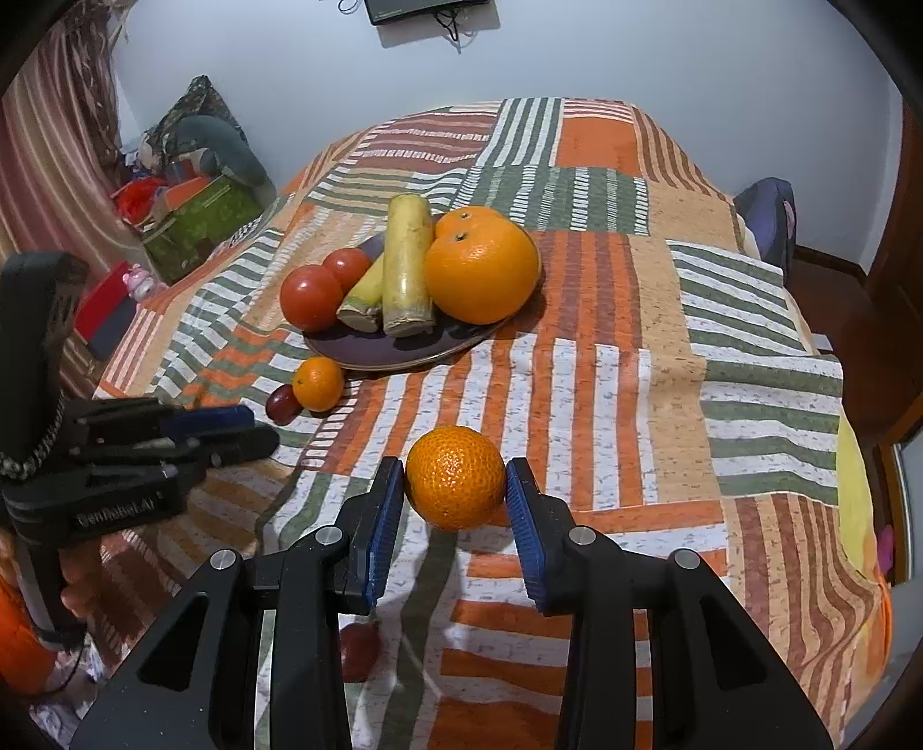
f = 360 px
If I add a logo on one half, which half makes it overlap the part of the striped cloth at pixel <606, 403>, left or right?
right

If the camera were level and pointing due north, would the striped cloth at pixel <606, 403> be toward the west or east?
east

